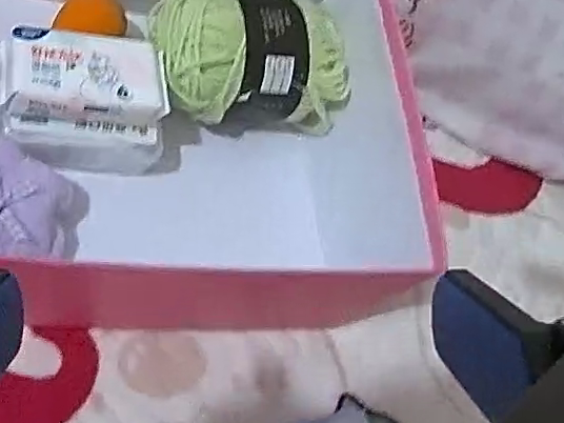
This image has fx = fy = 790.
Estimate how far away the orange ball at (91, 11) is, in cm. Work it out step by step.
Actual size ≈ 3.9 cm
Edges: (60, 8), (126, 16)
Size in the image = sqrt((126 - 60)^2 + (16 - 8)^2) = 66 px
Distance from the camera = focal length * actual size / size in the image = 790 * 3.9 / 66 = 46.7 cm
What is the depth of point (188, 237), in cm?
43.8
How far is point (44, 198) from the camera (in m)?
0.378
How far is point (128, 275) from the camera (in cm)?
30.9
